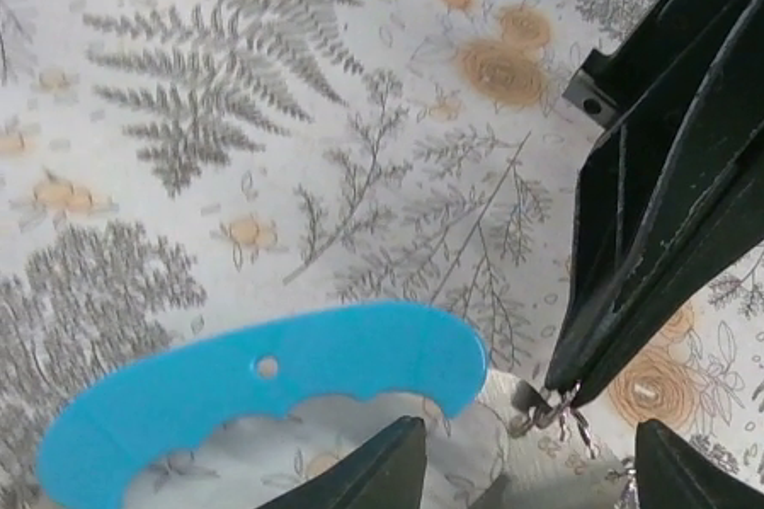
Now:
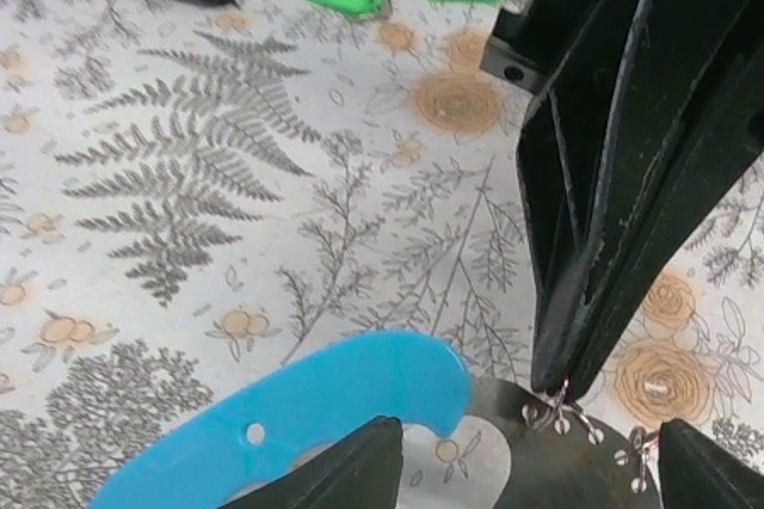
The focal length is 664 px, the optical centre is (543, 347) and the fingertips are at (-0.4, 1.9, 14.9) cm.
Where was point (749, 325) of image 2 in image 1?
[740, 353]
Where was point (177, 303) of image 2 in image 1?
[186, 196]
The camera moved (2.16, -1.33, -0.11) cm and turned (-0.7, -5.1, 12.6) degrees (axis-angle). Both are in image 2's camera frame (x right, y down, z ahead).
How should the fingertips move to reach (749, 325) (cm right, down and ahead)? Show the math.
Match in image 1: (740, 353)
Lens distortion: small
Without the rotation = (740, 353) rotated by (0.7, 5.1, -12.6) degrees = (801, 294)
Shift in x = 801 - 749 = 52 px
Pixels from centre = 801 - 543 = 258 px
Depth = (focal length · move right - pixels from centre · move ahead) / shift = (664 · 2.16 - 258 · (-0.11)) / 52 = (1434.24 - (-28.38)) / 52 = 1462.62 / 52 = 28.1 cm
Right of the camera = (x - centre x) · depth / focal length = (749 - 543) · 28.1 / 664 = 8.7 cm
Down from the camera = (y - centre y) · depth / focal length = (325 - 347) · 28.1 / 664 = -0.9 cm
Offset = (right, down, depth) - fingertips = (8.7, -0.9, 28.1) - (-0.4, 1.9, 14.9) = (9.1, -2.8, 13.2) cm
Between the fingers? no
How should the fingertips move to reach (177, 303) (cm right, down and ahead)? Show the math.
Match in image 1: (186, 196)
Lens distortion: small
Without the rotation = (186, 196) rotated by (0.7, 5.1, -12.6) degrees = (234, 266)
Shift in x = 234 - 177 = 57 px
Pixels from centre = 234 - 543 = -309 px
Depth = (focal length · move right - pixels from centre · move ahead) / shift = (664 · 2.16 - (-309) · (-0.11)) / 57 = (1434.24 - 33.99) / 57 = 1400.25 / 57 = 24.6 cm
Right of the camera = (x - centre x) · depth / focal length = (177 - 543) · 24.6 / 664 = -13.6 cm
Down from the camera = (y - centre y) · depth / focal length = (303 - 347) · 24.6 / 664 = -1.6 cm
Offset = (right, down, depth) - fingertips = (-13.6, -1.6, 24.6) - (-0.4, 1.9, 14.9) = (-13.2, -3.5, 9.7) cm
Between the fingers? no
